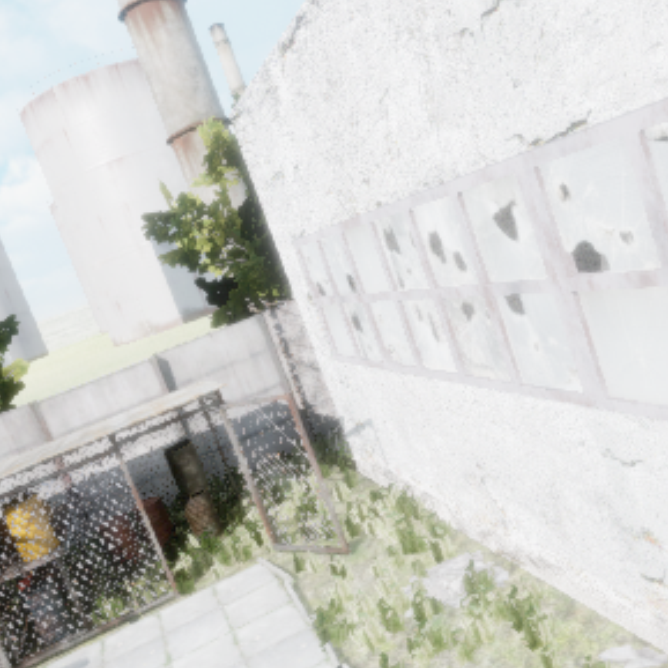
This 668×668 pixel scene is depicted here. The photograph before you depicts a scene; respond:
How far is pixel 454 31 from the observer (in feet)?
22.6

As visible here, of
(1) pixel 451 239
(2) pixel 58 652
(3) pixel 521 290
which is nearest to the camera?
(3) pixel 521 290

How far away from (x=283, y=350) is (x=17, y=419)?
658cm

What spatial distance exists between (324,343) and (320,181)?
4104 mm

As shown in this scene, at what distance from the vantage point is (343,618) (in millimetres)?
10333

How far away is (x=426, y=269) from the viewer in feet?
30.8

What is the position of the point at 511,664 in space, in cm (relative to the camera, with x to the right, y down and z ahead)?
(196, 366, 812)

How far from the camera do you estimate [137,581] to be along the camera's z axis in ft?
47.3

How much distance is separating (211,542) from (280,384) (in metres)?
5.65

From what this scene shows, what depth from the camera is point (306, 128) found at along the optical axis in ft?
37.1

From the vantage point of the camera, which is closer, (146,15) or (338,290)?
(338,290)

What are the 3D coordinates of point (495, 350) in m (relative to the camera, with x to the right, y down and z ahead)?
(3.68, 0.39, 16.90)

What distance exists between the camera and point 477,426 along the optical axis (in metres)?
9.63

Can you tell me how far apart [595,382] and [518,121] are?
2.50 m

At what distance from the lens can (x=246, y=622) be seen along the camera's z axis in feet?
36.7

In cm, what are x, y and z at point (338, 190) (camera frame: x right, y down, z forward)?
(6, -212, 1104)

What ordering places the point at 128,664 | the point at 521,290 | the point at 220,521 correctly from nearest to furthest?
the point at 521,290
the point at 128,664
the point at 220,521

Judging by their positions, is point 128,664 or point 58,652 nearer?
point 128,664

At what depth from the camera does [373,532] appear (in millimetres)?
12704

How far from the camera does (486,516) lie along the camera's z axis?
1047 cm

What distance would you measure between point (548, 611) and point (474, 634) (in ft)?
3.24

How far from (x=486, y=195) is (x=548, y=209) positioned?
10.4 metres

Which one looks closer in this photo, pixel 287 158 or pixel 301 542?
pixel 287 158
